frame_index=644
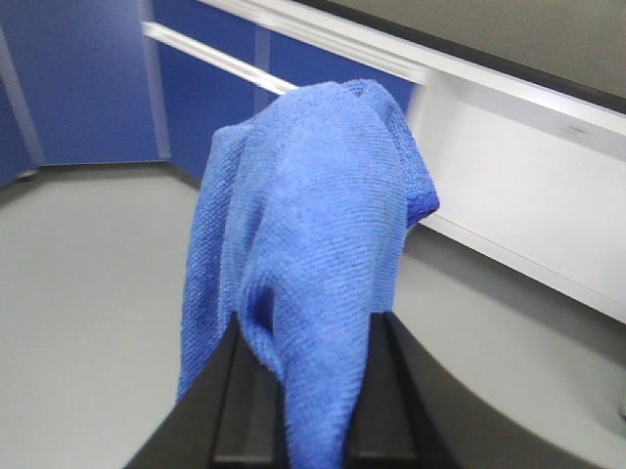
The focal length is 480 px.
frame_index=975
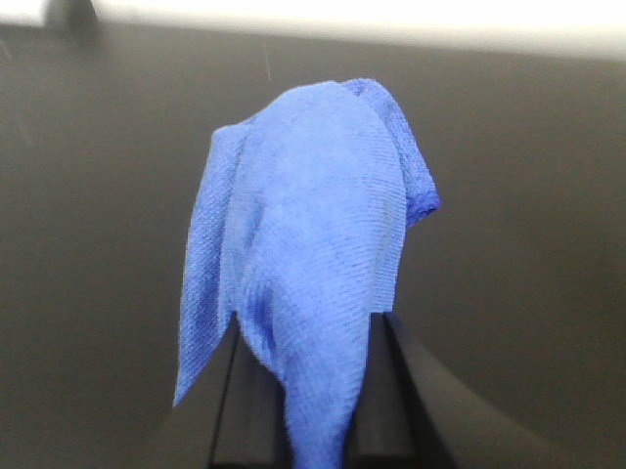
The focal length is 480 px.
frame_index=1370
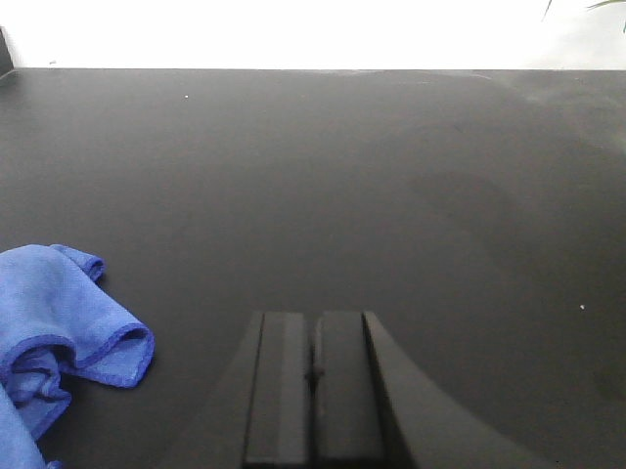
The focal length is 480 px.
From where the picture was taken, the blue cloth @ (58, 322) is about 0.9 feet away.
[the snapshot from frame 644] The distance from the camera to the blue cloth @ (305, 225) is 0.3 feet.
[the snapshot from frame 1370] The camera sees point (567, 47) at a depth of 2.6 feet.
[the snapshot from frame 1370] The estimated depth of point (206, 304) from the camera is 1.1 feet.
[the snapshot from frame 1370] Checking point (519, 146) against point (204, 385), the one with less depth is point (204, 385).
